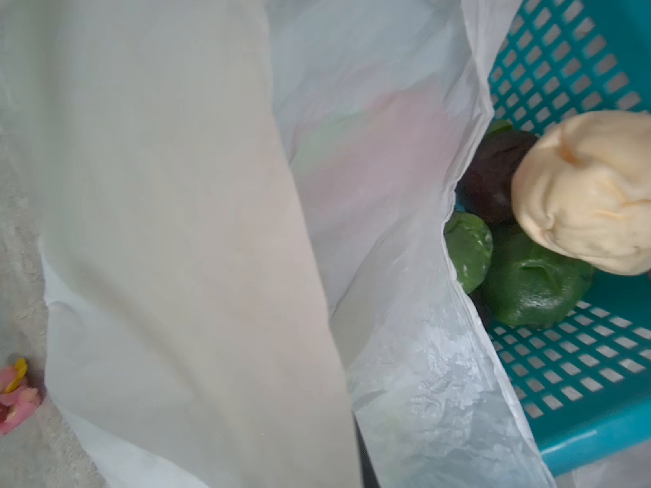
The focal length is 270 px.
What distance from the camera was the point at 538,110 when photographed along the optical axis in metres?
0.21

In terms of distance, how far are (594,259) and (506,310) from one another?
61mm

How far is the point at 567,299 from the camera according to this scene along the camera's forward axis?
0.550 feet

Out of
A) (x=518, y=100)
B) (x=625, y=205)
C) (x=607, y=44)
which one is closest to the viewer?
(x=625, y=205)

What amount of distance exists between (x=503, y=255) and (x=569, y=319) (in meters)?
0.07

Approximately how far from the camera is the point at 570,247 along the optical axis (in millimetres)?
137

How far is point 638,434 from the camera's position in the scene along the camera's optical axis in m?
0.13

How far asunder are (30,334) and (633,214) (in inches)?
20.48

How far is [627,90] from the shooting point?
0.16 meters

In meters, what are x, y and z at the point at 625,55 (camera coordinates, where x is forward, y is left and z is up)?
(0.156, -0.174, 0.102)

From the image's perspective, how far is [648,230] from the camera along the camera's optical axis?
116 millimetres

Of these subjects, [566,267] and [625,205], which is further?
[566,267]

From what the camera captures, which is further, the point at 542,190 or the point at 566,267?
the point at 566,267

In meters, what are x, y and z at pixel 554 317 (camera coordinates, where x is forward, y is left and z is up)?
(0.175, -0.155, -0.046)

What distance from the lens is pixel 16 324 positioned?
320 mm

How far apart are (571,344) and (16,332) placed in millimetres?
539

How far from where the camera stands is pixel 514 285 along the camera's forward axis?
0.18 m

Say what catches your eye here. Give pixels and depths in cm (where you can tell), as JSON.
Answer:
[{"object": "small pink toy", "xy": [7, 395]}, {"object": "cream lumpy fruit", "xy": [607, 194], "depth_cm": 11.7}, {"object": "dark green fruit", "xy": [534, 287], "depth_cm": 17.1}]
